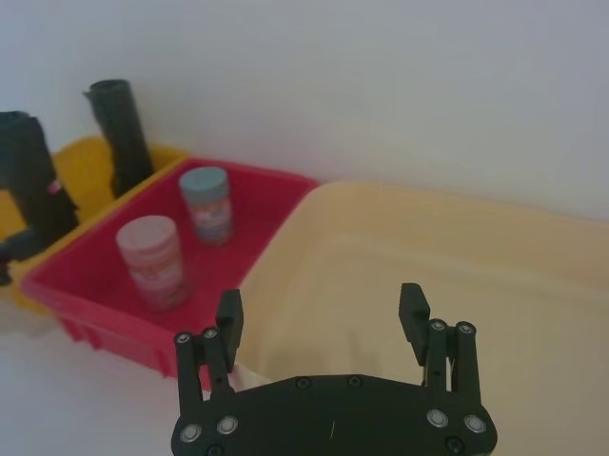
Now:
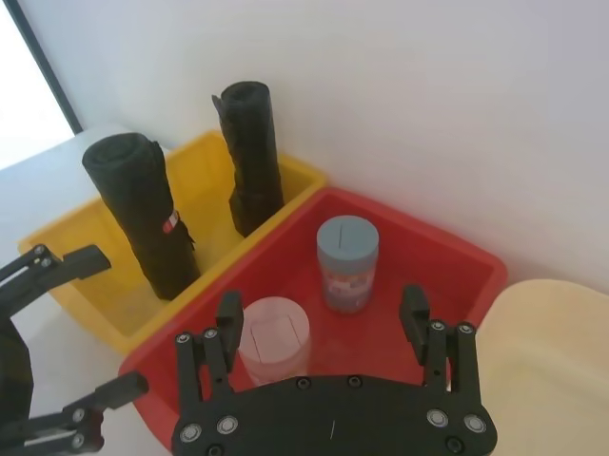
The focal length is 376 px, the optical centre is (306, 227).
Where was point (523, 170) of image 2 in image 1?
[311, 113]
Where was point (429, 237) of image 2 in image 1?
[266, 175]
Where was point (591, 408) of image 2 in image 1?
[388, 266]
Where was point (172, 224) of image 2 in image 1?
[56, 188]
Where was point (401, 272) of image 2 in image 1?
[255, 213]
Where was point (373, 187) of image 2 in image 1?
[225, 155]
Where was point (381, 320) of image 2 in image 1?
[243, 246]
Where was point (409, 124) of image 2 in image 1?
[237, 97]
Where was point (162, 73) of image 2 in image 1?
[33, 93]
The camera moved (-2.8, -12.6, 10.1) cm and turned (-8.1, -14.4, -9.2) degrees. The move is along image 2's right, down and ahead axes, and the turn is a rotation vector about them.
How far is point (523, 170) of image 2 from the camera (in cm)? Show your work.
Match in image 1: (311, 113)
Lens distortion: small
With the camera's turn undone = (311, 113) rotated by (8.1, 14.4, 9.2) degrees = (436, 56)
Parallax in y = 56 − 170 = -114 px
Pixels from centre = 56 − 227 = -171 px
Depth = (focal length × move down − pixels from centre × move ahead) ÷ parallax = (376 × (-12.6) − (-171) × 10.1) ÷ (-114) = (-4737.6 − (-1727.1)) ÷ (-114) = -3010.5 ÷ (-114) = 26.4 cm
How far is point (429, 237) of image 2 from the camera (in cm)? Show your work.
Match in image 1: (266, 175)
Lens distortion: small
With the camera's turn undone = (266, 175) rotated by (8.1, 14.4, 9.2) degrees = (375, 120)
Parallax in y = 120 − 237 = -117 px
Pixels from centre = 120 − 227 = -107 px
Depth = (focal length × move down − pixels from centre × move ahead) ÷ parallax = (376 × (-12.6) − (-107) × 10.1) ÷ (-117) = (-4737.6 − (-1080.7)) ÷ (-117) = -3656.9 ÷ (-117) = 31.3 cm
